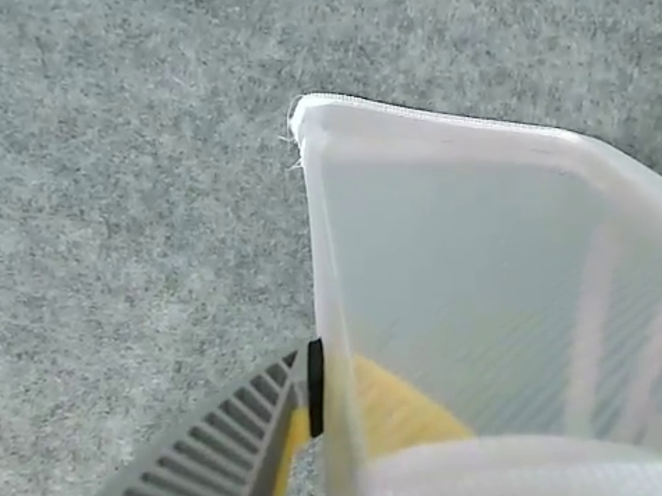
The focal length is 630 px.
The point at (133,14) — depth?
25.4 centimeters
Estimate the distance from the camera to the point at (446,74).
26.4 centimeters
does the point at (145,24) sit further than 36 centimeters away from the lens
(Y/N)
N
